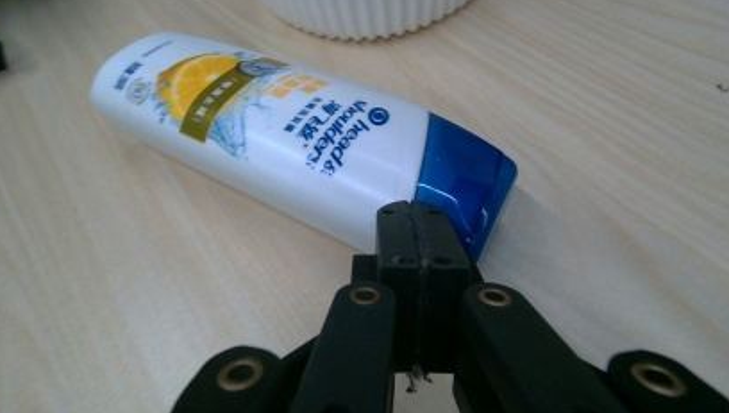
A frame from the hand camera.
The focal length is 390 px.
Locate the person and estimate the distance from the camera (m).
I don't see any person in this image.
Measure the straight-line distance from the spot at pixel column 697, row 311 to the spot at pixel column 265, row 47. [m]
Roughly 0.216 meters
So how far away from us is the spot at pixel column 251, row 215 in this picture, in m?
Roughly 0.155 meters
Find the bottle. Give the pixel, then the depth in m.
column 286, row 142, 0.128 meters
